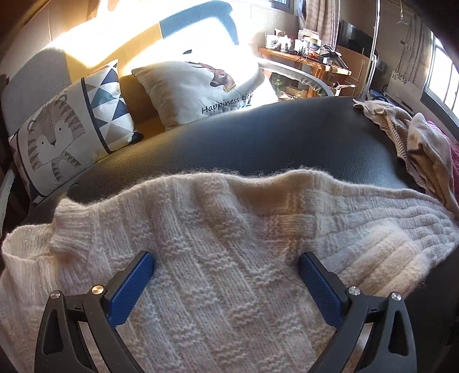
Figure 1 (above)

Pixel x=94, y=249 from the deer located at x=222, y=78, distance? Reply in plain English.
Close to 0.632 metres.

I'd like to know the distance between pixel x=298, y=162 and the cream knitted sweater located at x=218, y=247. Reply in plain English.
It comes to 0.130 metres.

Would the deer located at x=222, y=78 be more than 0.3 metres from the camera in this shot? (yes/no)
Yes

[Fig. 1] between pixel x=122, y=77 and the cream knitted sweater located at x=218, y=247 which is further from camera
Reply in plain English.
That's pixel x=122, y=77.

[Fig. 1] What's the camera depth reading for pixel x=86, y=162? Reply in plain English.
Maybe 0.436 metres.

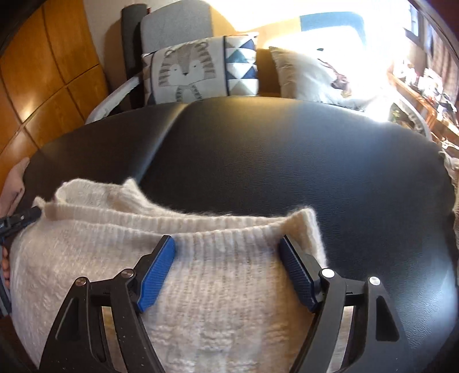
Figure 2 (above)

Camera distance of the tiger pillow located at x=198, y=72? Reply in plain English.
0.564 metres or so.

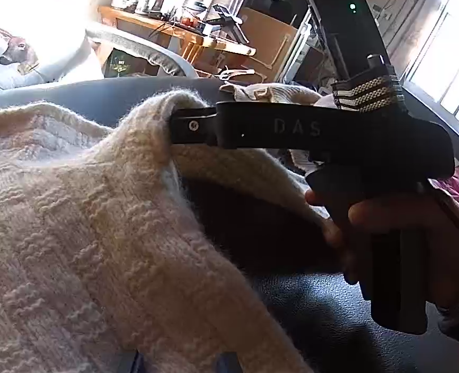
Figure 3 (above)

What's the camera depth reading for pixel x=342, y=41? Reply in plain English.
Depth: 0.153 metres.

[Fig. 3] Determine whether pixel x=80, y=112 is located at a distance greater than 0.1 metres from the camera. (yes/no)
Yes

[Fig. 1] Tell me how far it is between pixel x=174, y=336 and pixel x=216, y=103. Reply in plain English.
I get 0.619 metres.

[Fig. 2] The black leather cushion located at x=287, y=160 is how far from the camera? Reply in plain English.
0.186 metres.

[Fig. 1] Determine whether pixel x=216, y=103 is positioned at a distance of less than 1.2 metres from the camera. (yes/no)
Yes

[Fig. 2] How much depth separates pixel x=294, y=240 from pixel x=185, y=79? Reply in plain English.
Depth difference is 0.477 metres.

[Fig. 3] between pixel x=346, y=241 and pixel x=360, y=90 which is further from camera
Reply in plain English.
Pixel x=346, y=241 sits farther back.

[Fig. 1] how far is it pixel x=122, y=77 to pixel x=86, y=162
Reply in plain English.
~0.325 metres

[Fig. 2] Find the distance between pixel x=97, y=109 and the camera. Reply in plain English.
It's 0.472 metres away.

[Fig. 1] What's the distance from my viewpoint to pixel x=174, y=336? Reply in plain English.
I'd say 0.076 metres.

